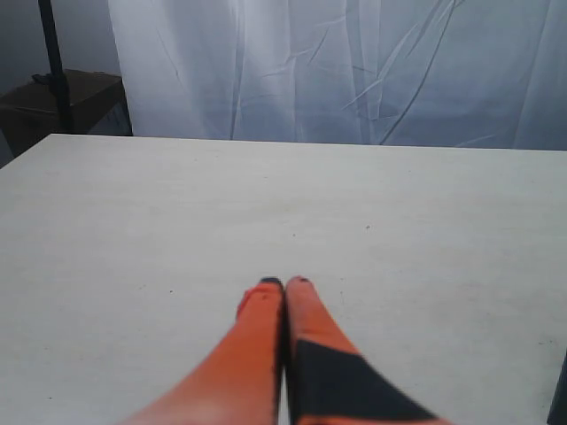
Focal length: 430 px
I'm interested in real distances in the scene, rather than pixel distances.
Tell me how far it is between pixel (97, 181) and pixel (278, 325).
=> 0.552 m
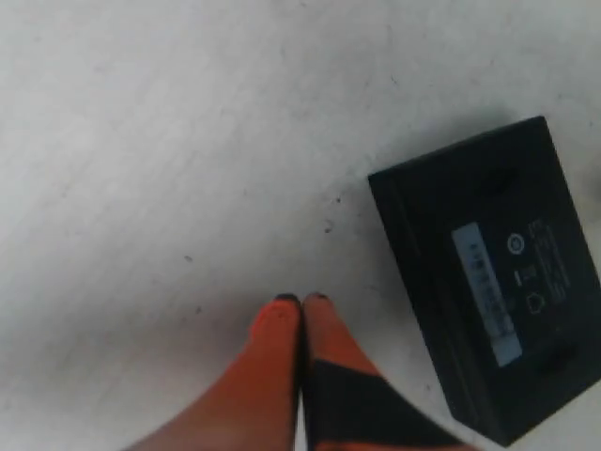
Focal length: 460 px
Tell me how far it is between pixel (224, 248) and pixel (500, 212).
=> 0.077 m
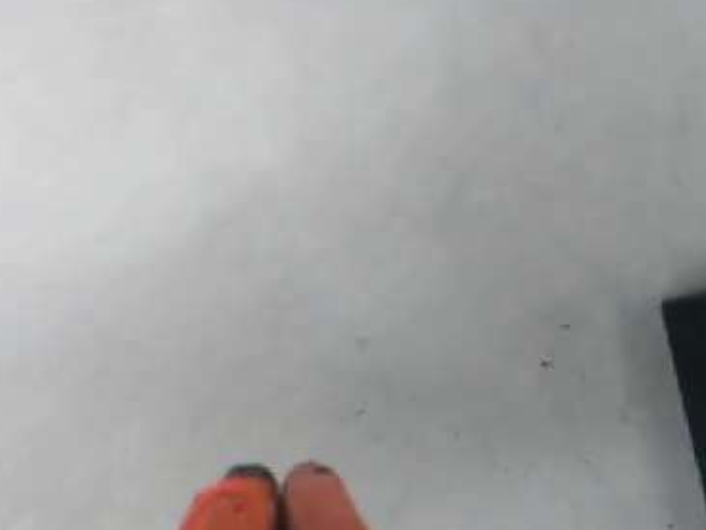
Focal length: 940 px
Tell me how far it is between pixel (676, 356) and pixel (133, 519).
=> 0.120 m
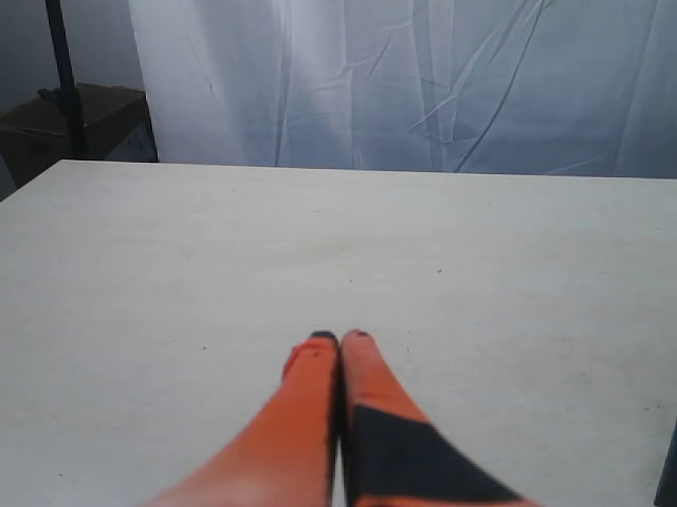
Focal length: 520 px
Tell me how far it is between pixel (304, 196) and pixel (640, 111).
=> 0.512 m
